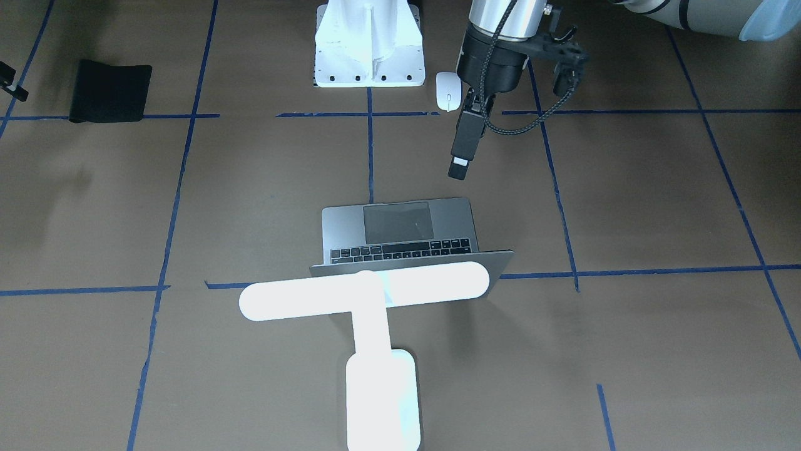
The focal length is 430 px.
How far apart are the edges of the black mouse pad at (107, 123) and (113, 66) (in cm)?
15.3
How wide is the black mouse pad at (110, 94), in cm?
14.5
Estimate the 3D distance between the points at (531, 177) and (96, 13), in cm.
114.7
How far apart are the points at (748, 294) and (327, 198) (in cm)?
87.0
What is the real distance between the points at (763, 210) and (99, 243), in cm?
138.3
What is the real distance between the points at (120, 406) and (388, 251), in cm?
53.0
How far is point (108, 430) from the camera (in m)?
0.71
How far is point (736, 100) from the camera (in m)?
1.07
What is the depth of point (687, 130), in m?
1.02
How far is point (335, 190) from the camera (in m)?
0.92
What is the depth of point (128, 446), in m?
0.70
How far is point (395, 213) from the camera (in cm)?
88.6
